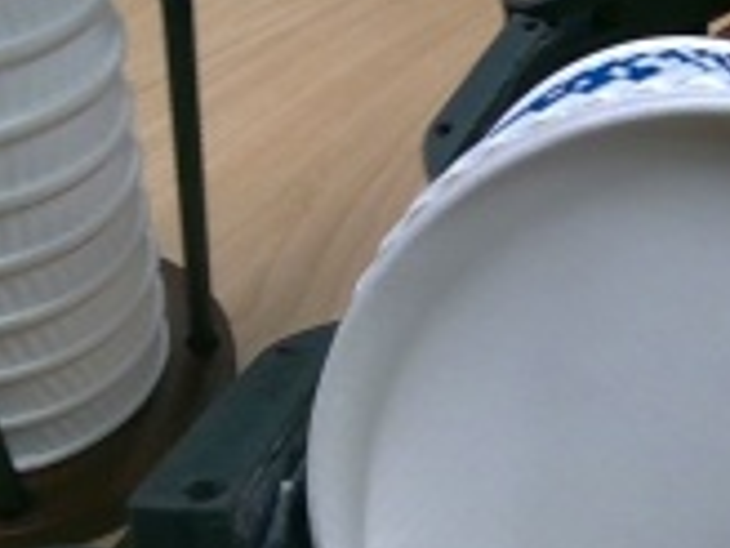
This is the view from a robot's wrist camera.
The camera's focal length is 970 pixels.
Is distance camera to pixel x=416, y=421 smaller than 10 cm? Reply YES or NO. YES.
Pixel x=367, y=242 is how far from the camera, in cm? 33.8 cm.
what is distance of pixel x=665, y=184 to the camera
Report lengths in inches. 2.6 in.
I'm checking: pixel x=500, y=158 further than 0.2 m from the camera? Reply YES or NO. NO.
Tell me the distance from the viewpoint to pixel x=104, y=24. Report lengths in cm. 21.1 cm.
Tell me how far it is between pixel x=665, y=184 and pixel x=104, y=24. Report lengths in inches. 6.6 in.
